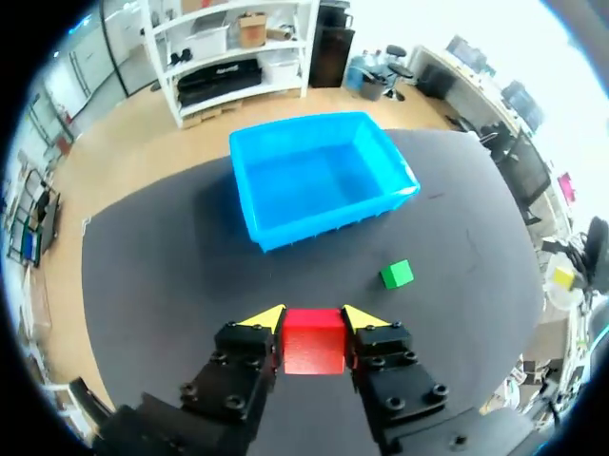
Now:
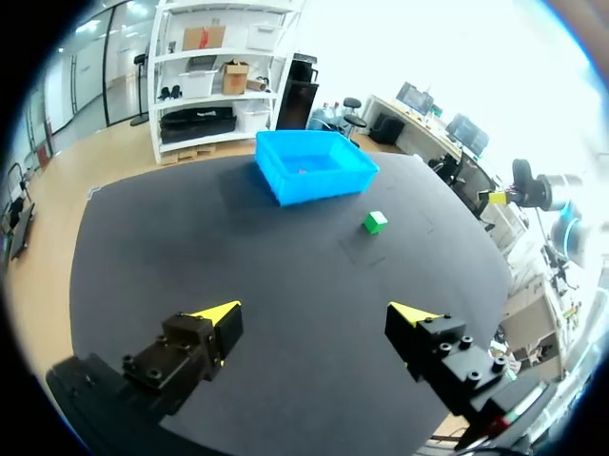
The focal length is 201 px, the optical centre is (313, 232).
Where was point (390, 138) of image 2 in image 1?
[440, 91]
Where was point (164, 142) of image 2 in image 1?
[183, 106]
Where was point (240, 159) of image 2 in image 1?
[225, 163]
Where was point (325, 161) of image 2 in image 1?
[347, 154]
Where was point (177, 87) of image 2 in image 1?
[187, 51]
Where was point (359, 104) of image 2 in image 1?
[404, 53]
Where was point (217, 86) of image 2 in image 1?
[234, 41]
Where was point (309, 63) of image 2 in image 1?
[341, 8]
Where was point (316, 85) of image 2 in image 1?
[352, 32]
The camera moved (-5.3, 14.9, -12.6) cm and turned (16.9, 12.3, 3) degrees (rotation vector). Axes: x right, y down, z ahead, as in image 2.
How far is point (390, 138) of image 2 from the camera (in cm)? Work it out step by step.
Match in image 1: (440, 91)
Lens distortion: too large to triangulate
Depth by eye: about 270.5 cm
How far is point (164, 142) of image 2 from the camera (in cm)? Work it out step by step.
Match in image 1: (183, 106)
Lens distortion: too large to triangulate
Depth by eye: about 122.1 cm
